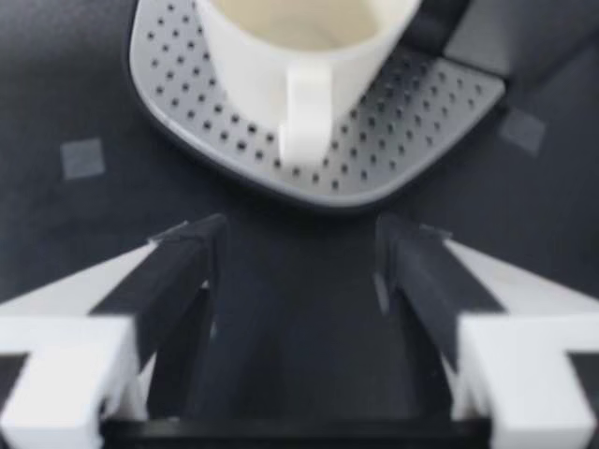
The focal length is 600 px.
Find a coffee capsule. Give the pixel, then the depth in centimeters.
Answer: There isn't a coffee capsule in this view.
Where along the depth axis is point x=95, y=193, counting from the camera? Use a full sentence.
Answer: From where the picture was taken, point x=95, y=193 is about 28.9 centimetres away.
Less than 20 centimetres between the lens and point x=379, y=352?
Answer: No
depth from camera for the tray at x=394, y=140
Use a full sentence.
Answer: The z-distance from the camera to the tray at x=394, y=140 is 27.2 centimetres.
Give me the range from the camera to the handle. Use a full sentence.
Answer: The image puts the handle at a depth of 19.5 centimetres.
